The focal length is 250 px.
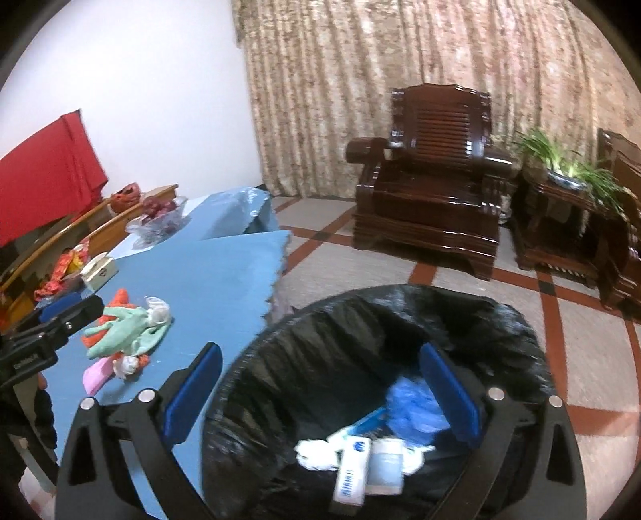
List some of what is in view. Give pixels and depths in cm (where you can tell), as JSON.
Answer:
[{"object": "black-lined trash bin", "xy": [400, 312], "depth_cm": 28.8}, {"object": "white box", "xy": [353, 471], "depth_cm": 21.2}, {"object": "blue glove", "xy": [412, 404], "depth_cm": 25.7}, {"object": "blue-covered table", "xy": [208, 280], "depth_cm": 44.7}, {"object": "plant stand", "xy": [568, 208]}]

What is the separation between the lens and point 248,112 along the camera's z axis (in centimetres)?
215.3

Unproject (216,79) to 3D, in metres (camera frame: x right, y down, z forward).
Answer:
(-1.011, -1.880, 1.680)

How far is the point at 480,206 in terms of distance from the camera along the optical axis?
90.8 cm

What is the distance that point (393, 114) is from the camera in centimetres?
137.5

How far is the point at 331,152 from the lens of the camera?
6.714 ft

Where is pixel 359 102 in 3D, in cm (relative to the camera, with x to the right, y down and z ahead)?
(32.2, -140.5, 165.9)

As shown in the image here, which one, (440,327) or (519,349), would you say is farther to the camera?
(440,327)

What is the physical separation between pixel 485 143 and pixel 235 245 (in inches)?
60.46

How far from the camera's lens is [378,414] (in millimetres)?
299

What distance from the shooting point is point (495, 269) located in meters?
1.078

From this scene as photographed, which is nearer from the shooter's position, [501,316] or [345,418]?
[501,316]

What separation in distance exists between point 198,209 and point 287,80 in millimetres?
1773

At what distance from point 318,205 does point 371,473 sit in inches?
83.63

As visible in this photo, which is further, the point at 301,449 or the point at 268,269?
the point at 268,269

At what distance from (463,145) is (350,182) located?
111.1 centimetres

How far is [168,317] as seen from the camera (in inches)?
13.57

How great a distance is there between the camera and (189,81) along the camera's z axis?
4.810 ft
